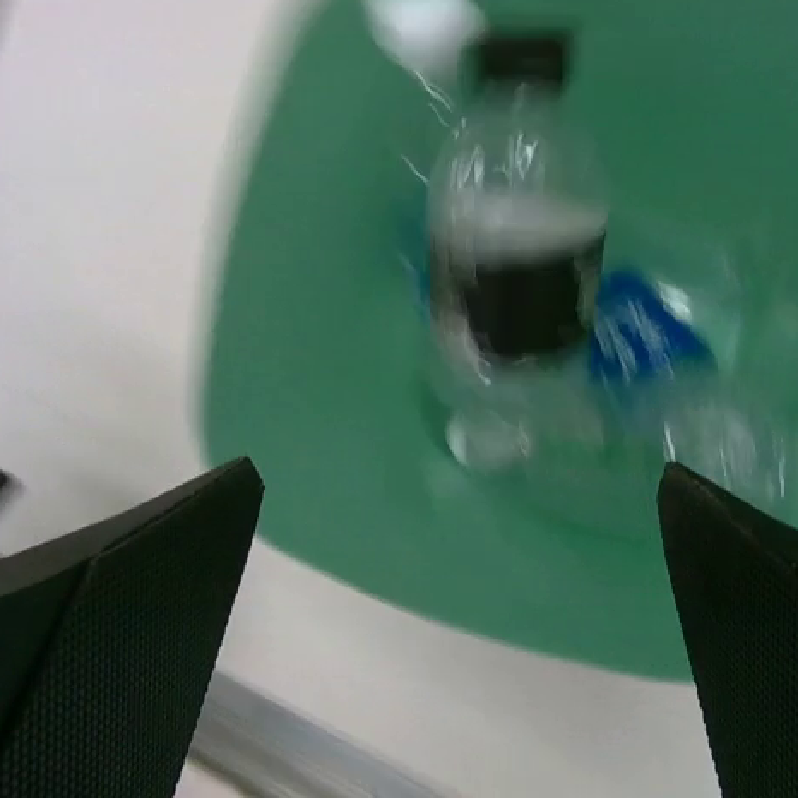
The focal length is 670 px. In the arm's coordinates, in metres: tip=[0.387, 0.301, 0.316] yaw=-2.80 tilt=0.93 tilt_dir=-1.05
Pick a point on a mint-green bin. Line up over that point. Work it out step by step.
Mint-green bin: pixel (776, 113)
Spot straight below the gripper: (583, 434)
Gap right in the image ≈ 0.083 m
Gap up in the image ≈ 0.114 m
Image right, in the arm's axes = (cos(yaw), sin(yaw)) = (cos(-2.80), sin(-2.80)) = (-0.942, -0.335)
Image up, in the arm's axes = (-sin(yaw), cos(yaw)) = (0.335, -0.942)
Move = gap right × image right + gap up × image up = 0.083 × (-0.942, -0.335) + 0.114 × (0.335, -0.942) = (-0.040, -0.135) m
New position = tip + move = (0.387, 0.301) + (-0.040, -0.135) = (0.347, 0.166) m
Length of the move = √((-0.040)² + (-0.135)²) = 0.141 m
Lined up to begin with (within 0.02 m)? 0.141 ≥ 0.02, so no
